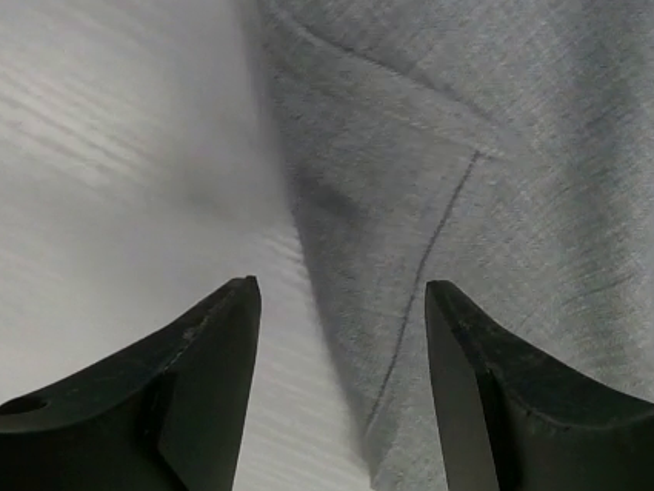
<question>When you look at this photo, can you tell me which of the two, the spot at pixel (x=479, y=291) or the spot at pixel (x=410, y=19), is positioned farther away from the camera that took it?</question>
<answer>The spot at pixel (x=479, y=291) is deeper.</answer>
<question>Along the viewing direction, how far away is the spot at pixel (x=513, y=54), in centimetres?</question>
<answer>Depth: 16.1 cm.</answer>
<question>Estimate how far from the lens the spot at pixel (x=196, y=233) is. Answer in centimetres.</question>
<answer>Depth: 17.1 cm.</answer>
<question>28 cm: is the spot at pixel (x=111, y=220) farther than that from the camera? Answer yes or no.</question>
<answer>no</answer>
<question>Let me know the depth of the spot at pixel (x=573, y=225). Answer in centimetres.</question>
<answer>Roughly 18.5 cm.</answer>
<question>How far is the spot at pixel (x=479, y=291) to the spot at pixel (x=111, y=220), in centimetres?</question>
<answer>Around 11.2 cm.</answer>
